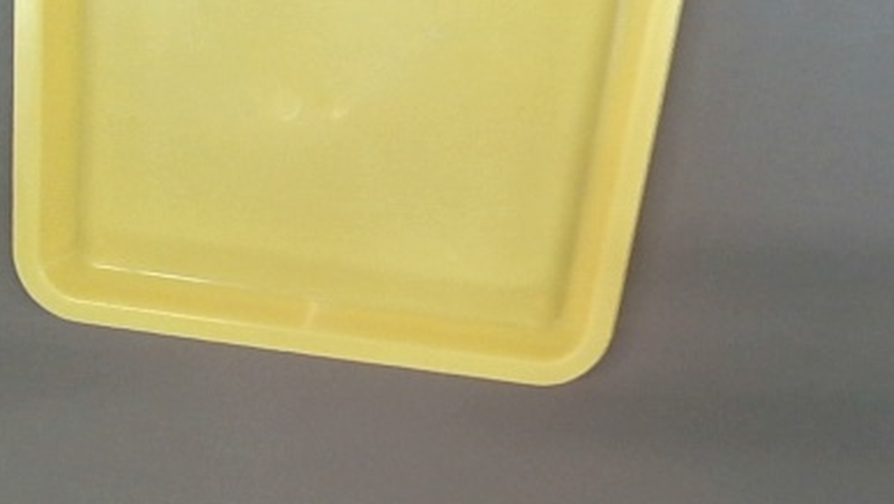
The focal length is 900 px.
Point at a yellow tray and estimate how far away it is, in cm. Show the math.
Location: (345, 84)
Edges: (14, 51), (652, 145)
Size in the image = sqrt((652 - 14)^2 + (145 - 51)^2) = 645 px
Actual size: about 33.6 cm
Distance = focal length * actual size / size in the image = 900 * 33.6 / 645 = 46.9 cm
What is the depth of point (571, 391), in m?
0.539
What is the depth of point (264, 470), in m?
0.558
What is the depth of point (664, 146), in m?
0.495
